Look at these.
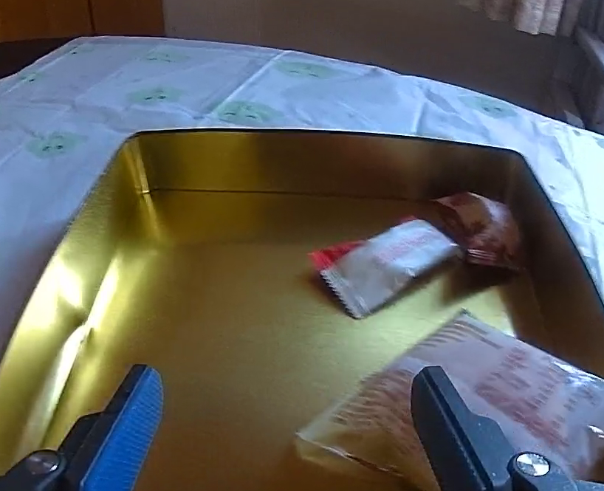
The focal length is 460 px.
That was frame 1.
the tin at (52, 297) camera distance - 20.5 centimeters
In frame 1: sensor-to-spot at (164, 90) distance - 45.2 centimeters
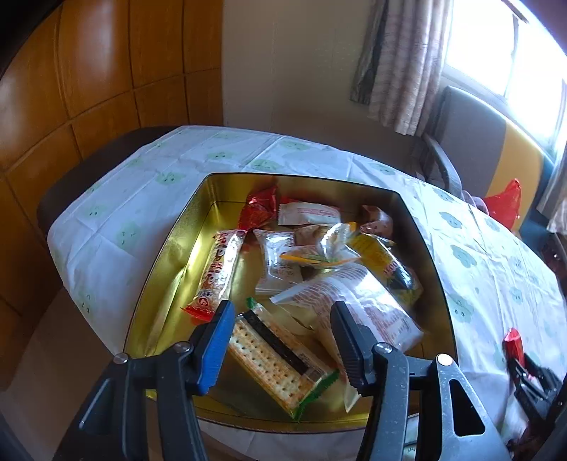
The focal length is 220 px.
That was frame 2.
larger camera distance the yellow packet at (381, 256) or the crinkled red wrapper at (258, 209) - The crinkled red wrapper
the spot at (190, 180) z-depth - 36.2 centimeters
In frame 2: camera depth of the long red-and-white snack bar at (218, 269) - 20.2 centimeters
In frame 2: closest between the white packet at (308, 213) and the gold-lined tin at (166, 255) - The gold-lined tin
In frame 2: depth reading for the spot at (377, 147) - 119.4 centimeters
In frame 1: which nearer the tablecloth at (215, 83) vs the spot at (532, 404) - The spot at (532, 404)
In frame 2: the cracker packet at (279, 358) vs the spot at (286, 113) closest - The cracker packet at (279, 358)
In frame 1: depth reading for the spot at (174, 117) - 40.2 centimeters
